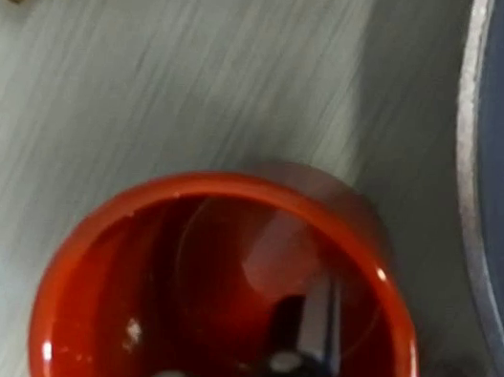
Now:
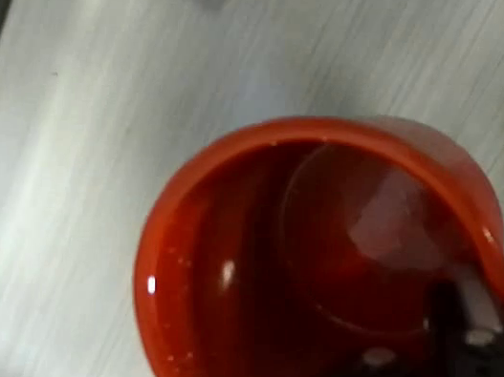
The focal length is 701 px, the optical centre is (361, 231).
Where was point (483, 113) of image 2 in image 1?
[327, 142]
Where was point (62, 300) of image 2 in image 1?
out of view
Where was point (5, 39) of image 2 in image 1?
out of view
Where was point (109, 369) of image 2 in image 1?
out of view
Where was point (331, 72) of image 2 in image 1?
[154, 96]
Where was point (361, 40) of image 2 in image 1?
[188, 61]
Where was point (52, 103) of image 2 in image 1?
out of view
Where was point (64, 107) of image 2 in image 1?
out of view
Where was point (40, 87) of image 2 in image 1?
out of view
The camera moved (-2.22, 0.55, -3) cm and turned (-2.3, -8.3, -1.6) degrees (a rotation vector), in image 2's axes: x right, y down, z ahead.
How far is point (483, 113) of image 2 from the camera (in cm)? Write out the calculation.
Same point in image 1: (327, 142)
Lens distortion: small
With the camera's turn undone = (327, 142) rotated by (2.3, 8.3, 1.6) degrees = (432, 113)
Parallax in x = 432 - 483 = -51 px
Pixels from centre = 432 - 361 = 71 px
Depth = (focal length * move right - pixels from centre * move ahead) / parallax = (701 * (-2.22) - 71 * (-3)) / (-51) = (-1556.22 - (-213)) / (-51) = -1343.22 / (-51) = 26.3 cm
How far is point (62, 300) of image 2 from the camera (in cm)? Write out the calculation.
Same point in image 1: out of view, so can't triangulate
Depth by eye ~ 32.7 cm
